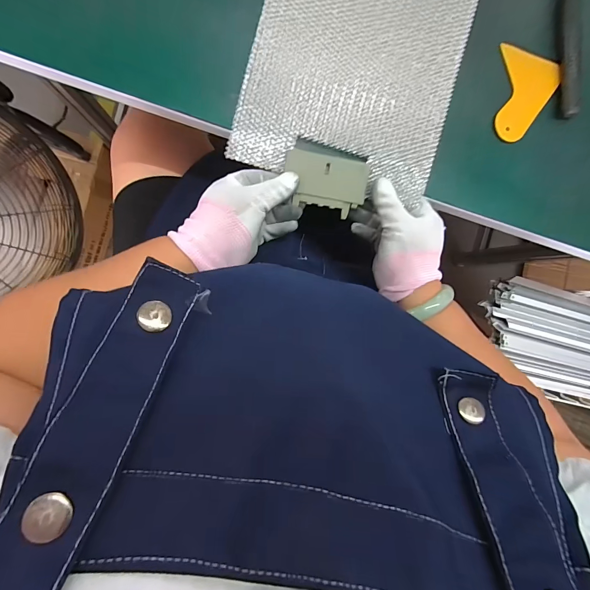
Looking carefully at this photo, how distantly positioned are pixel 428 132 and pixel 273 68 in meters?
0.165

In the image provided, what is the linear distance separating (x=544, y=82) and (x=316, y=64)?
0.259 m

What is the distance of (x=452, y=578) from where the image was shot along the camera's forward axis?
12.8 cm

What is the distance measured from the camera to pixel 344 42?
32.7 centimetres

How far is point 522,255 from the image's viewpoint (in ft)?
3.426

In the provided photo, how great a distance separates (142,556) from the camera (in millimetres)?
119

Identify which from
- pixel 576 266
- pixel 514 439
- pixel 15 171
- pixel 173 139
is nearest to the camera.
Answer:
pixel 514 439

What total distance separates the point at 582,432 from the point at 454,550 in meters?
0.899

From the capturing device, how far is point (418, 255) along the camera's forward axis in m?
0.313

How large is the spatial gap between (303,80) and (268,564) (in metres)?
0.373

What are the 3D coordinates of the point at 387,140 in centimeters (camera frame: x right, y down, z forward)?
(9.3, -15.6, 33.0)

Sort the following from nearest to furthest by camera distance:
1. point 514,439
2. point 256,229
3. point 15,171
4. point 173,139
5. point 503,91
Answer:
1. point 514,439
2. point 256,229
3. point 503,91
4. point 173,139
5. point 15,171

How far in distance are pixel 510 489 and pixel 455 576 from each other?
0.162 feet

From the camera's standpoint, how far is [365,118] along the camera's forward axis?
33.0cm

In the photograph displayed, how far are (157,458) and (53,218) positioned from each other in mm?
712

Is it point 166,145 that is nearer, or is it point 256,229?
point 256,229

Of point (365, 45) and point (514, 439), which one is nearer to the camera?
point (514, 439)

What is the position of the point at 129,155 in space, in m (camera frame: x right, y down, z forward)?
(-0.233, -0.195, 0.461)

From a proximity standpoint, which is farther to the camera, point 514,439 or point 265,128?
point 265,128

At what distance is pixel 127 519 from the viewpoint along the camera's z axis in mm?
123

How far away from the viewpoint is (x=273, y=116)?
1.065 feet

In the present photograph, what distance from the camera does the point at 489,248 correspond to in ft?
3.376

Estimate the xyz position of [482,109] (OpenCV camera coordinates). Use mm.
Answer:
(209, -207, 366)
